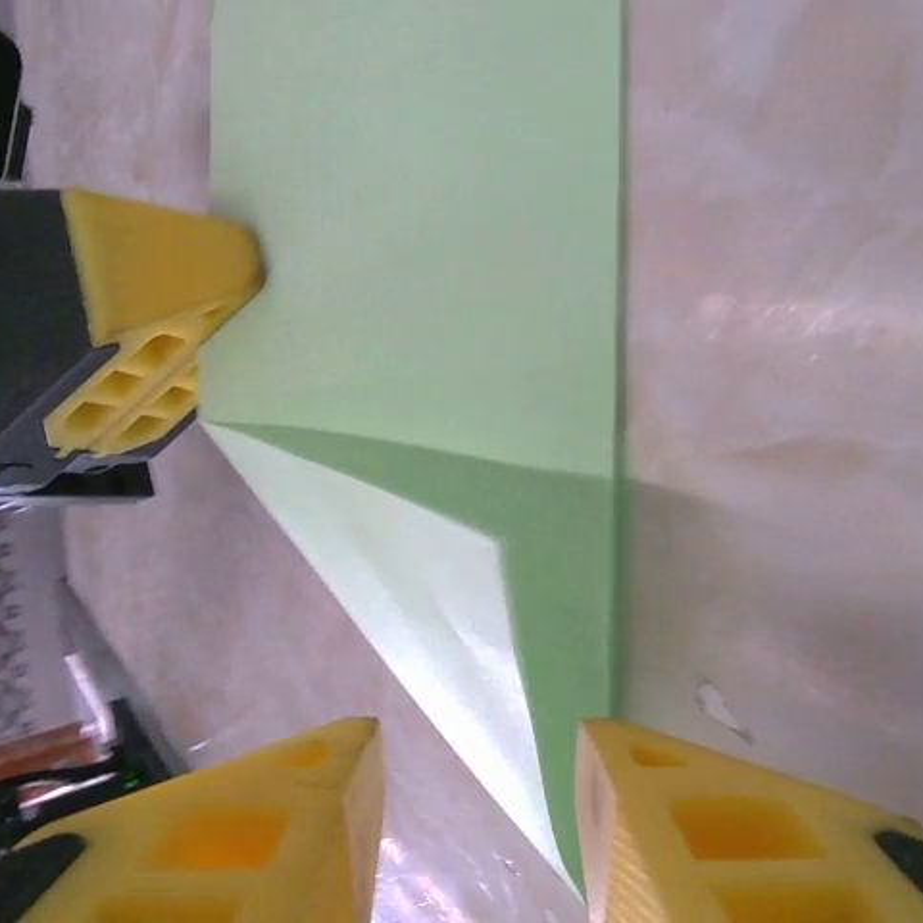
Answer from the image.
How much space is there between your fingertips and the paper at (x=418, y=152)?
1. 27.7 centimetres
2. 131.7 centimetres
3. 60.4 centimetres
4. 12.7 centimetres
4
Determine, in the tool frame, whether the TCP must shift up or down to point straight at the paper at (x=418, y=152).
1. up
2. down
1
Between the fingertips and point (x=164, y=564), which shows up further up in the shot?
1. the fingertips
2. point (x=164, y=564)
2
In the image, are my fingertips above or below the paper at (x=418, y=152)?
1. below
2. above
1
